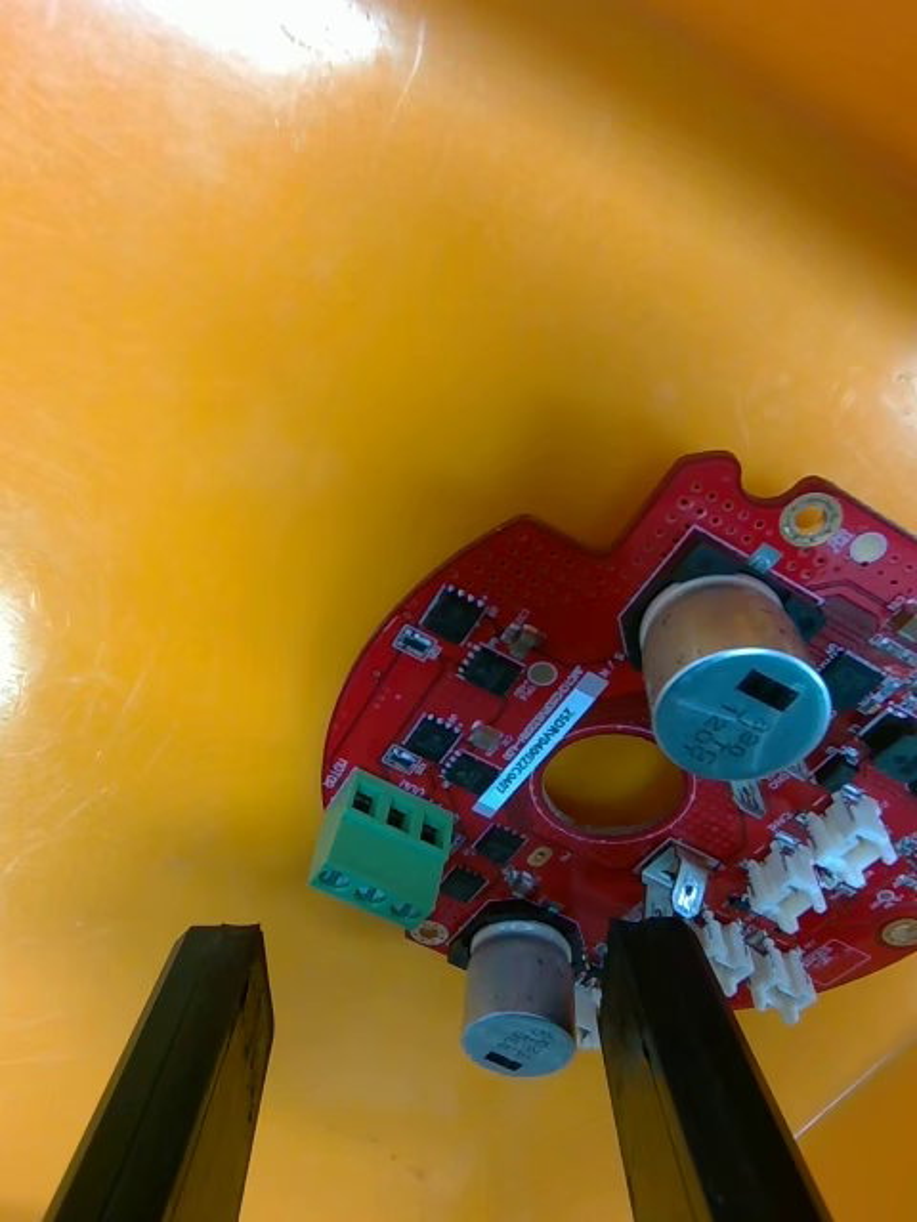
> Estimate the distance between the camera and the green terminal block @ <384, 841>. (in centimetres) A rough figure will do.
around 10 centimeters
